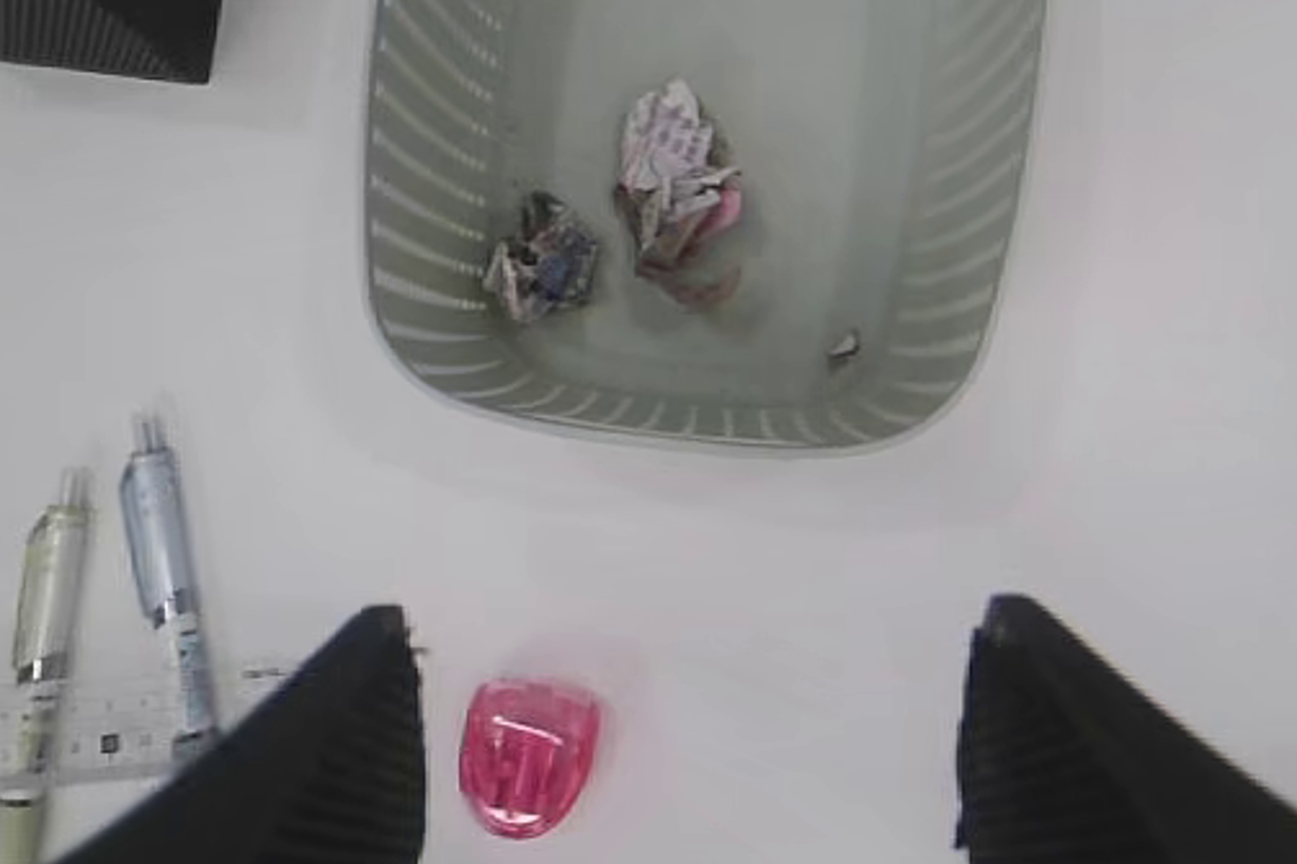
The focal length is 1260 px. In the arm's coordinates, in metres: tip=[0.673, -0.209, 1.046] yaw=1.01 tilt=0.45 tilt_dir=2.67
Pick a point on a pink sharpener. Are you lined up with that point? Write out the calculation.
Pink sharpener: pixel (532, 731)
Where the gripper would land: (708, 478)
Offset right in the image: about -0.050 m
Offset up in the image: about -0.069 m
Image right, in the arm's axes = (cos(yaw), sin(yaw)) = (cos(1.01), sin(1.01)) = (0.532, 0.847)
Image up, in the arm's axes = (-sin(yaw), cos(yaw)) = (-0.847, 0.532)
Move = offset right * image right + offset up * image up = -0.050 * (0.532, 0.847) + (-0.069) * (-0.847, 0.532) = (0.032, -0.079) m
New position = tip + move = (0.673, -0.209) + (0.032, -0.079) = (0.705, -0.288) m
Length of the move = sqrt(0.032^2 + (-0.079)^2) = 0.085 m
Lined up (within 0.02 m)? 0.085 >= 0.02, so no
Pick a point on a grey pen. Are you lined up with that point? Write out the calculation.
Grey pen: pixel (156, 517)
Where the gripper would land: (708, 478)
Offset right in the image: about -0.162 m
Offset up in the image: about -0.009 m
Image right, in the arm's axes = (cos(yaw), sin(yaw)) = (cos(1.01), sin(1.01)) = (0.532, 0.847)
Image up, in the arm's axes = (-sin(yaw), cos(yaw)) = (-0.847, 0.532)
Move = offset right * image right + offset up * image up = -0.162 * (0.532, 0.847) + (-0.009) * (-0.847, 0.532) = (-0.079, -0.142) m
New position = tip + move = (0.673, -0.209) + (-0.079, -0.142) = (0.594, -0.351) m
Length of the move = sqrt((-0.079)^2 + (-0.142)^2) = 0.162 m
Lined up (within 0.02 m)? 0.162 >= 0.02, so no
